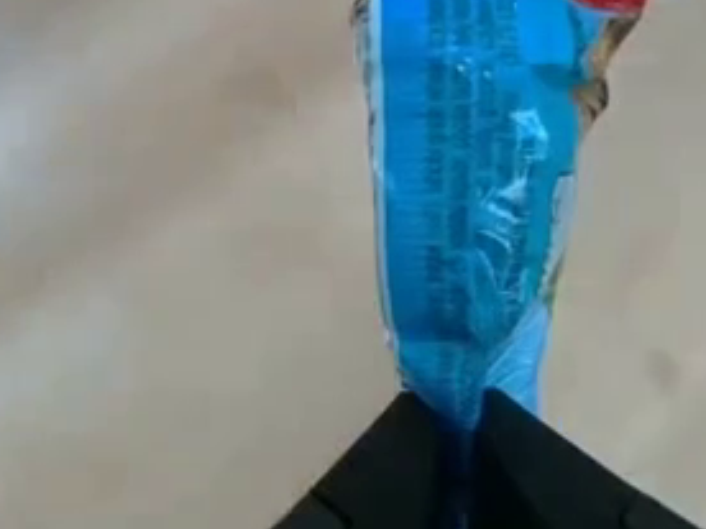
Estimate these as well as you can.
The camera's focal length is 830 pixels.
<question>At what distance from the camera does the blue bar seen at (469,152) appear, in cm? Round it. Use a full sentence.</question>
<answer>The estimated depth of the blue bar seen at (469,152) from the camera is 10 cm.</answer>
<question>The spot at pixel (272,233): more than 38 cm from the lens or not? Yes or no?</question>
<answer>no</answer>
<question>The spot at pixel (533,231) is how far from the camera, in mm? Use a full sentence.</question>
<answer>The camera is separated from the spot at pixel (533,231) by 99 mm.</answer>
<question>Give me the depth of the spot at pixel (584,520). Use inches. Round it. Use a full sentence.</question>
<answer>The spot at pixel (584,520) lies at roughly 3 in from the camera.</answer>
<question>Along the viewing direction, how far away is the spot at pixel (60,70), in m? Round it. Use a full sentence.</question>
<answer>Measured from the camera, the spot at pixel (60,70) is 0.21 m away.</answer>
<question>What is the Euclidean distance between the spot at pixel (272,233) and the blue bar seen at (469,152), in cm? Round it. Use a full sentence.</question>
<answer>The direct distance between the spot at pixel (272,233) and the blue bar seen at (469,152) works out to 12 cm.</answer>
